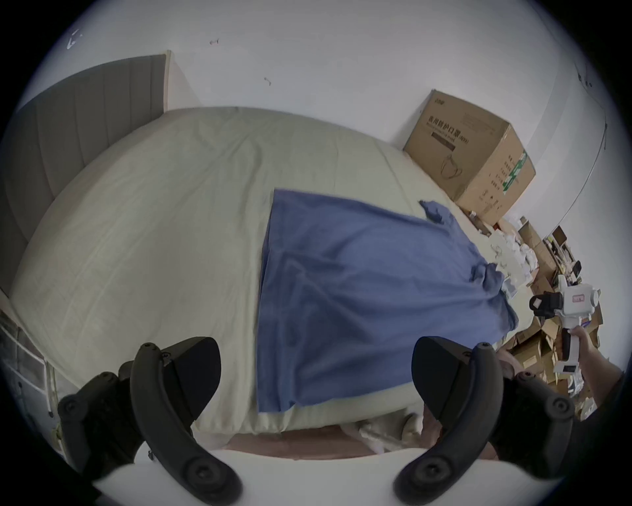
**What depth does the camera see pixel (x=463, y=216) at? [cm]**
64.4 cm

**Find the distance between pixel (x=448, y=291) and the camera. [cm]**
29.8 cm

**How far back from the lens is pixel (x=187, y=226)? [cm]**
23.1 cm

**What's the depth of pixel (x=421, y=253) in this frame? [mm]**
346 mm

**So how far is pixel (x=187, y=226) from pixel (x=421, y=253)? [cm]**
42.3 cm

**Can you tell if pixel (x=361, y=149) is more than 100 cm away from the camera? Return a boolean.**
false

